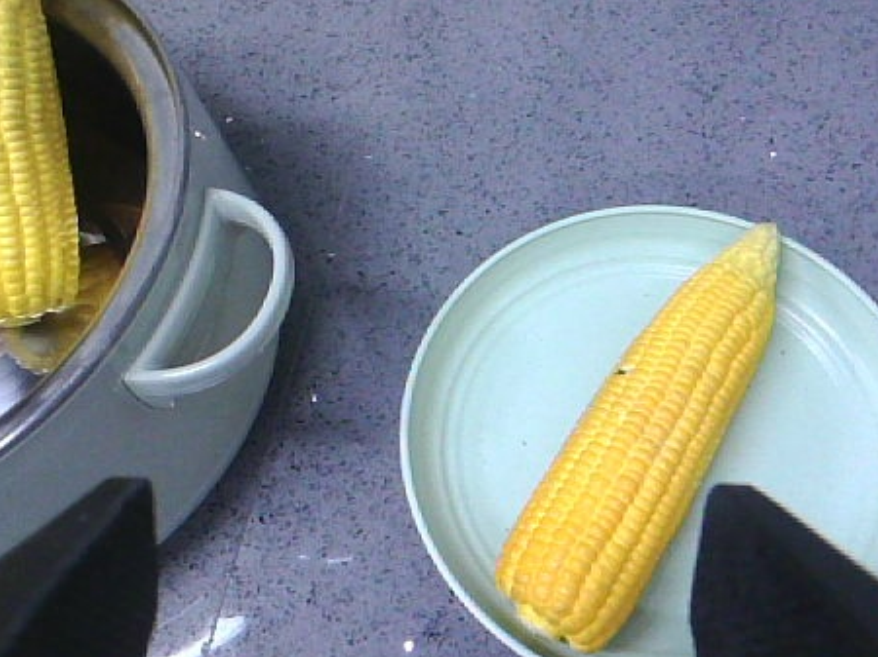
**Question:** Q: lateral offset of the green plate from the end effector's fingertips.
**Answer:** 0.153 meters right

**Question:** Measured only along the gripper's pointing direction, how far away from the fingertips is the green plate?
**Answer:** 0.227 meters

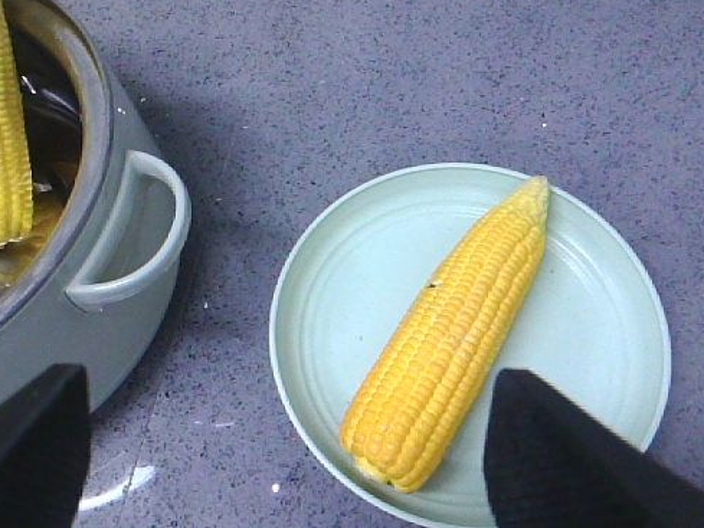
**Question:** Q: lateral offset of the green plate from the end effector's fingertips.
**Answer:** 0.152 meters right

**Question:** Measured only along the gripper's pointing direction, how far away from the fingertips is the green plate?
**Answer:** 0.225 meters

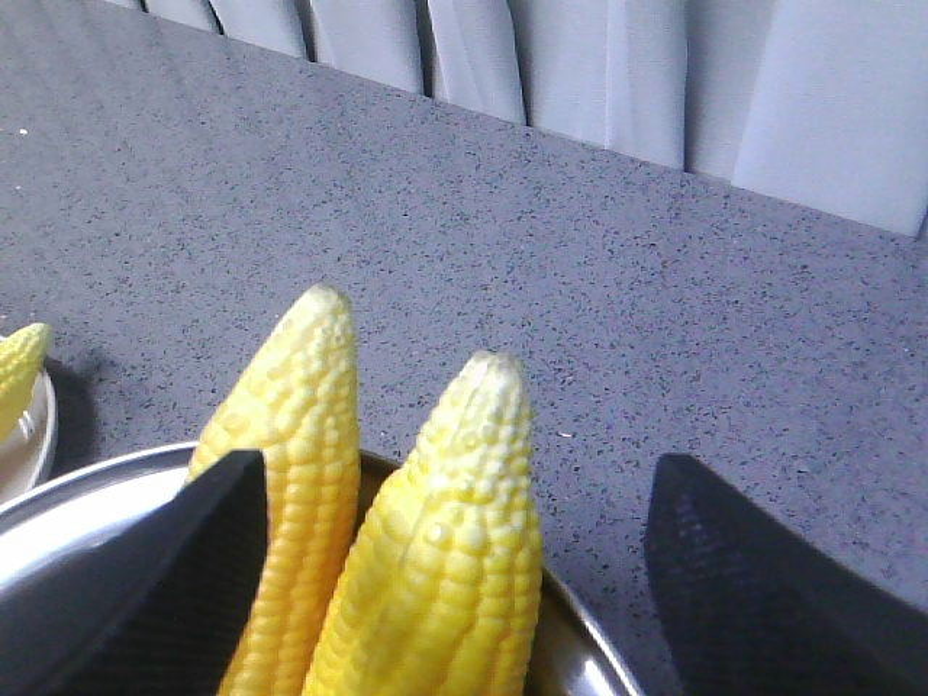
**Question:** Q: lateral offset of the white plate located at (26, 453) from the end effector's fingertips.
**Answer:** 0.217 meters left

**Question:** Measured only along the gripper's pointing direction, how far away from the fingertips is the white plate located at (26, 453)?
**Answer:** 0.216 meters

